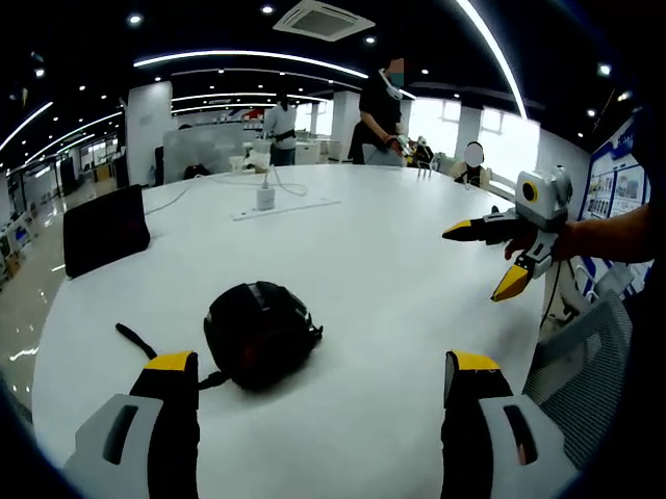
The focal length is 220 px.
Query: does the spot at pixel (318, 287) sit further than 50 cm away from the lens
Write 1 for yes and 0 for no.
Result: 0
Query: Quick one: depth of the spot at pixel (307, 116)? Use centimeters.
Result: 570.8
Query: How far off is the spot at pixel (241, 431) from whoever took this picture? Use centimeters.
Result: 13.0
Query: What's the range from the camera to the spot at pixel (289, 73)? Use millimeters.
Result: 3774
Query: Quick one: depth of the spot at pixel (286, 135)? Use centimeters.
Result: 277.9
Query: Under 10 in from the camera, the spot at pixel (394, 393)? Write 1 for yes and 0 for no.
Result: 1
